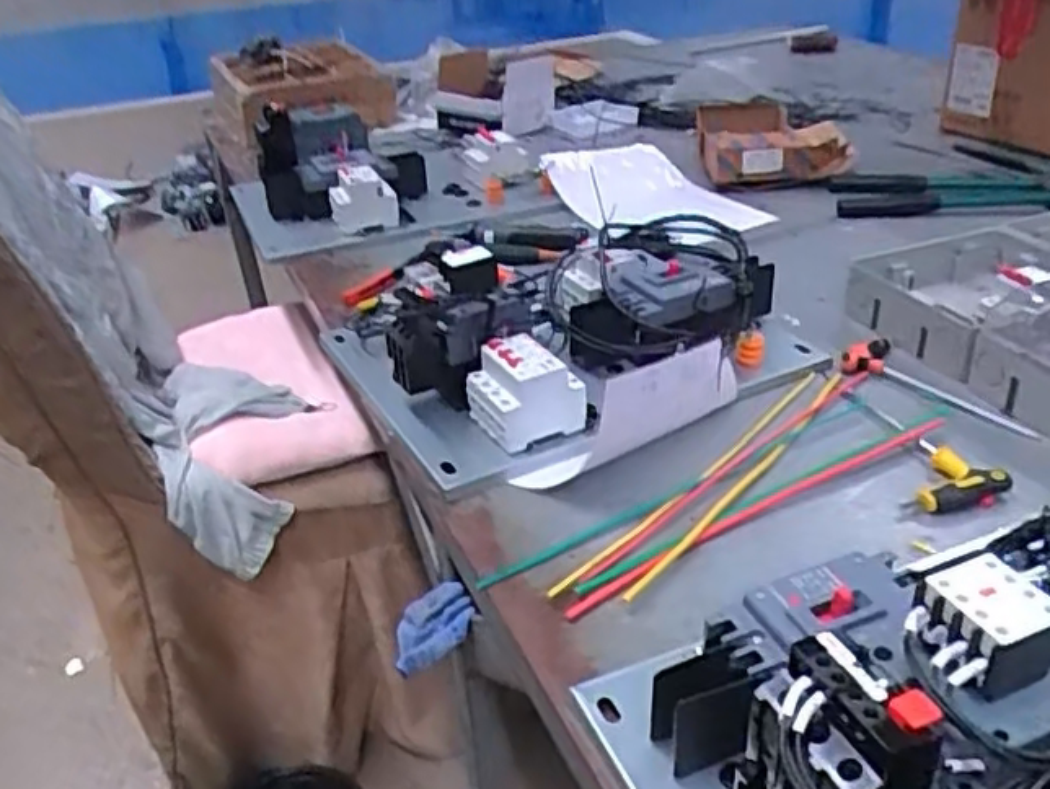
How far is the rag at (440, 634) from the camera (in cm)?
76.6
